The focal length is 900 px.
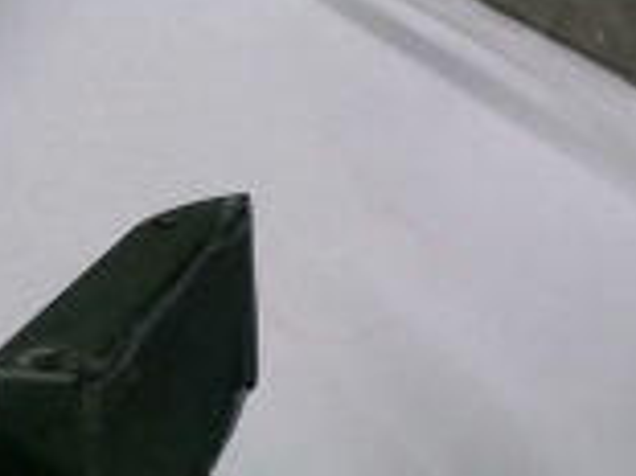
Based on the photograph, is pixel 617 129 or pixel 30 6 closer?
pixel 617 129

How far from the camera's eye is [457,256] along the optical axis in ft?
0.656

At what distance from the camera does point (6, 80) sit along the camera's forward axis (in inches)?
11.20

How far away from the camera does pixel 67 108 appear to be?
10.53 inches

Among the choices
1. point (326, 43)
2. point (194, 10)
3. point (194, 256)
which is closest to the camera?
point (194, 256)

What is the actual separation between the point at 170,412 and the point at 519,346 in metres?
0.116

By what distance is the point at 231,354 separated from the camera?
3.59 inches

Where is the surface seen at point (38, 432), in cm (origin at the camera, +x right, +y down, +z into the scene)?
(-1.9, 1.3, 6.7)

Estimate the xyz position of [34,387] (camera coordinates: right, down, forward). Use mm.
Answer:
(-19, 10, 66)

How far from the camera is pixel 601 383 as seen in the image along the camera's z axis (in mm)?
170

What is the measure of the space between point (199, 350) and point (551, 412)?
0.346 ft

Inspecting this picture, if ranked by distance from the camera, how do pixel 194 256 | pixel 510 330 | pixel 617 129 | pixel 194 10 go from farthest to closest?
pixel 194 10, pixel 617 129, pixel 510 330, pixel 194 256

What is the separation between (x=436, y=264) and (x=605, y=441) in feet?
0.183

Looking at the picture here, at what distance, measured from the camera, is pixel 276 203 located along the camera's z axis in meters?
0.224

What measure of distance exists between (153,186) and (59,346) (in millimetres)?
170

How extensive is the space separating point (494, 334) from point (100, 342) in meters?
0.126

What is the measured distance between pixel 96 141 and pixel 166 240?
176mm

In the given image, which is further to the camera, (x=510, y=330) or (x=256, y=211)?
(x=256, y=211)

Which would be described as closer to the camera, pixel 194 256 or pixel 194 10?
pixel 194 256

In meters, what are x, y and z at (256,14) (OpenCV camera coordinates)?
(-0.018, -0.070, 0.282)

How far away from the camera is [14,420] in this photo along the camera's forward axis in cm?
6.7

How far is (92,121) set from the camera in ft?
0.856

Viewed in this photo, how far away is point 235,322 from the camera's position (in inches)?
3.60
